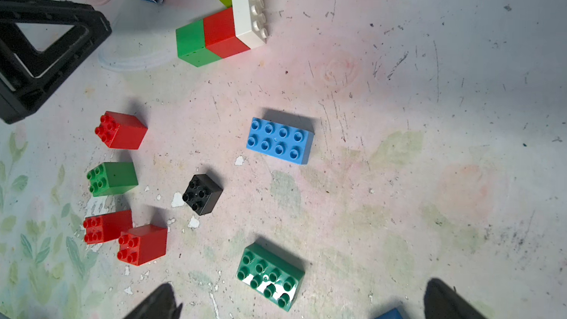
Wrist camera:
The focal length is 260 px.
Prompt: how far r the fingers from the green brick at (x=266, y=272)
A. 17.6 cm B. 9.5 cm
Response: A

